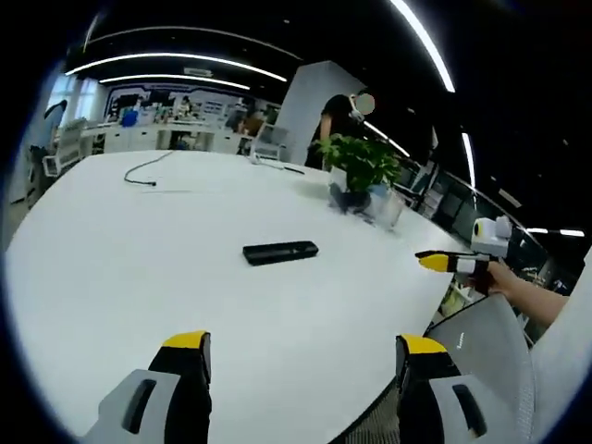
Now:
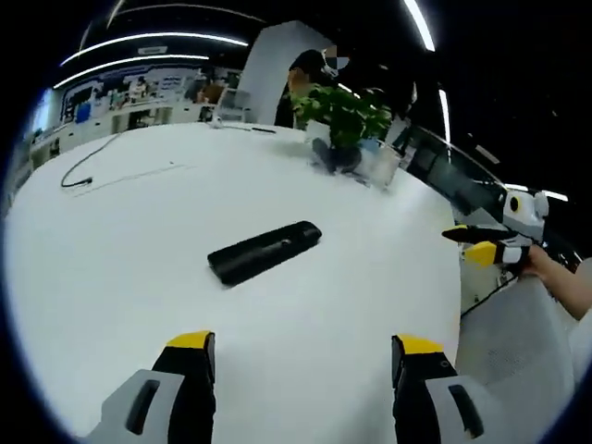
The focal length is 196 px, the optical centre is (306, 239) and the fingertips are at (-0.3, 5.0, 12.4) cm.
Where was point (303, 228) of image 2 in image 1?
[308, 245]
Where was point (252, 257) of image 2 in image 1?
[270, 254]
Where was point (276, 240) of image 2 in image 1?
[287, 248]
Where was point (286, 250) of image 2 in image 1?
[292, 255]
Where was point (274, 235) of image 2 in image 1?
[287, 245]
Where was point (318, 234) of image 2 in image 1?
[316, 250]
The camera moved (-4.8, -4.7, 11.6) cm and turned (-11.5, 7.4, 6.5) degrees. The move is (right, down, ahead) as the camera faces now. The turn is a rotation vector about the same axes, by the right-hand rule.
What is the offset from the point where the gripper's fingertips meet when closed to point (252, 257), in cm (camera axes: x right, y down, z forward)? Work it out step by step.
In image 1: (270, 254)
Lens distortion: small
With the camera's turn undone = (270, 254) rotated by (11.5, -7.4, -6.5) degrees = (243, 220)
Shift in y = 220 - 257 = -37 px
Pixels from centre = 220 - 239 = -19 px
Depth = (focal length × move down - pixels from centre × move ahead) / shift = (196 × (-4.7) - (-19) × 11.6) / (-37) = (-921.2 - (-220.4)) / (-37) = -700.8 / (-37) = 18.9 cm
Right of the camera ≈ -5.4 cm
Down from the camera ≈ 1.8 cm
Offset = (right, down, depth) - fingertips = (-5.4, 1.8, 18.9) - (-0.3, 5.0, 12.4) = (-5.1, -3.2, 6.5) cm
Between the fingers? no
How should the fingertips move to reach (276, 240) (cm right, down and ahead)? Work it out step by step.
In image 1: (287, 248)
Lens distortion: small
With the camera's turn undone = (287, 248) rotated by (11.5, -7.4, -6.5) degrees = (260, 212)
Shift in y = 212 - 240 = -28 px
Pixels from centre = 212 - 239 = -27 px
Depth = (focal length × move down - pixels from centre × move ahead) / shift = (196 × (-4.7) - (-27) × 11.6) / (-28) = (-921.2 - (-313.2)) / (-28) = -608 / (-28) = 21.7 cm
Right of the camera = (x - centre x) × depth / focal length = (276 - 306) × 21.7 / 196 = -3.3 cm
Down from the camera = (y - centre y) × depth / focal length = (240 - 239) × 21.7 / 196 = 0.1 cm
Offset = (right, down, depth) - fingertips = (-3.3, 0.1, 21.7) - (-0.3, 5.0, 12.4) = (-3.0, -4.9, 9.3) cm
Between the fingers? no
